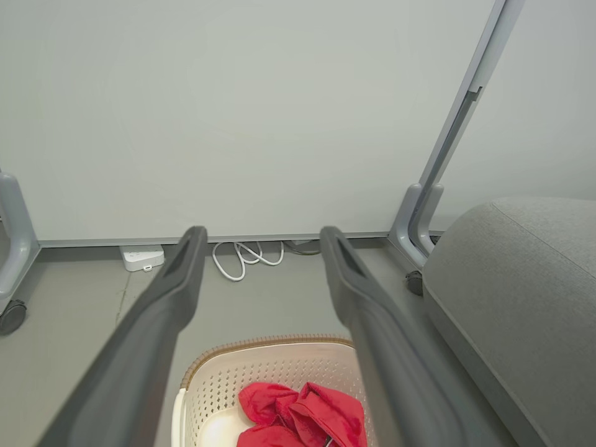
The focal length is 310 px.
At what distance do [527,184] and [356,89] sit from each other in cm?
70.4

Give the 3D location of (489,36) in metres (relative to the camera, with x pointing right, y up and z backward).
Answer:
(0.424, 0.414, -0.670)

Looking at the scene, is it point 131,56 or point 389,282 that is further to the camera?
point 389,282

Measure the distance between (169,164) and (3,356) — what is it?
1.524 feet

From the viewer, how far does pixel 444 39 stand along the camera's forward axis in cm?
63.9

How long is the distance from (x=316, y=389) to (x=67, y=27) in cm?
69.8

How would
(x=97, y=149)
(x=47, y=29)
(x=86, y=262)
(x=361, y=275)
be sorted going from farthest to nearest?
(x=86, y=262)
(x=97, y=149)
(x=47, y=29)
(x=361, y=275)

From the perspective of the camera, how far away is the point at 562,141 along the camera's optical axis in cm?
91.0

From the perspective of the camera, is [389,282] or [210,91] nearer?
[210,91]

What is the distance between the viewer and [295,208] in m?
0.782

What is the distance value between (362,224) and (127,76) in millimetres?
674

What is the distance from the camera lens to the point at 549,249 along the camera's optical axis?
0.483 meters

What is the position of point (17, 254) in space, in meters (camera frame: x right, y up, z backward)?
(-0.588, -0.067, -0.574)

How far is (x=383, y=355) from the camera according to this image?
2.56 inches

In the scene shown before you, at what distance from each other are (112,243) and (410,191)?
78.6 centimetres

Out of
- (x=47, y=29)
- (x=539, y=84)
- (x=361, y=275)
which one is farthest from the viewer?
(x=539, y=84)

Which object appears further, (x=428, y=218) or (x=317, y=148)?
(x=428, y=218)

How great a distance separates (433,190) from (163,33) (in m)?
0.767

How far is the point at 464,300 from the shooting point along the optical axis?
0.592 m

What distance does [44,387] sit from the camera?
464 mm

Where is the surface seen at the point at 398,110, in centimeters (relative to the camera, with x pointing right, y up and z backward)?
(23.0, 26.1, -70.6)

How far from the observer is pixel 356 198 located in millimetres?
824

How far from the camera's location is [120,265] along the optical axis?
719mm
